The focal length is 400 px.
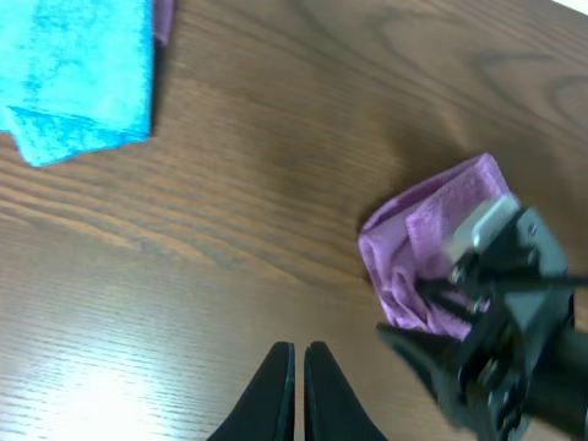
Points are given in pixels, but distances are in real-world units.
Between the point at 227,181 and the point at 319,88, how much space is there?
4.66 inches

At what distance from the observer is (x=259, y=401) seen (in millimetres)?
64

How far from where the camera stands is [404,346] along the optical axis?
24.2cm

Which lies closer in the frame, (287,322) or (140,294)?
(140,294)

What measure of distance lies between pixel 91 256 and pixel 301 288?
0.166 m

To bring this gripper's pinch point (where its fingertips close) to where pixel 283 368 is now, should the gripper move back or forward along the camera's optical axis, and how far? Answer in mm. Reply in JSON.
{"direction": "back", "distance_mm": 18}

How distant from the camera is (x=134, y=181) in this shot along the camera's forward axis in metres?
0.313

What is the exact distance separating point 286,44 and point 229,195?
145mm

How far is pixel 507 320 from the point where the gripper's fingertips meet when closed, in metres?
0.152

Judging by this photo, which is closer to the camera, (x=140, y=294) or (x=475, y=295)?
(x=475, y=295)

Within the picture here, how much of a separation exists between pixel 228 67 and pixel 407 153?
0.582ft

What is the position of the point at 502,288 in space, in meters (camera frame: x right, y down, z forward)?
(0.102, 0.033, 0.193)

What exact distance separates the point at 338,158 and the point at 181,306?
0.595 ft

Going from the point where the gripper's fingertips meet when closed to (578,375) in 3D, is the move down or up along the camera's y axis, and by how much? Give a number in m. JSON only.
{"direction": "down", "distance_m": 0.040}

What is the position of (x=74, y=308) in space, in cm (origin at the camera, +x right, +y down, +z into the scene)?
(-16.3, 6.5, 29.5)

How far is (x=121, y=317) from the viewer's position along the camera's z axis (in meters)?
0.302

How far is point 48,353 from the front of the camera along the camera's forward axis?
0.947 feet

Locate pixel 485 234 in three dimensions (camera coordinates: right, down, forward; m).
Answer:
(0.093, 0.007, 0.191)

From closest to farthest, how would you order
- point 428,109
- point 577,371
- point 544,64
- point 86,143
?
point 577,371
point 86,143
point 428,109
point 544,64

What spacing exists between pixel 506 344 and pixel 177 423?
241 millimetres

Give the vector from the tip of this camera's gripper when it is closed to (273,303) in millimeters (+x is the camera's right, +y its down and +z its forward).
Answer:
(-16, 34, 233)

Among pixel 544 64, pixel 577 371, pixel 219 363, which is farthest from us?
pixel 544 64

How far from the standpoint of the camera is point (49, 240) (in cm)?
29.5

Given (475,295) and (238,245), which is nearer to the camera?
(475,295)

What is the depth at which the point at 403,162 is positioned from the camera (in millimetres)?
367

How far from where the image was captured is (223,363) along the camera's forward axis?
1.035 ft

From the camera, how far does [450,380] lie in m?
0.203
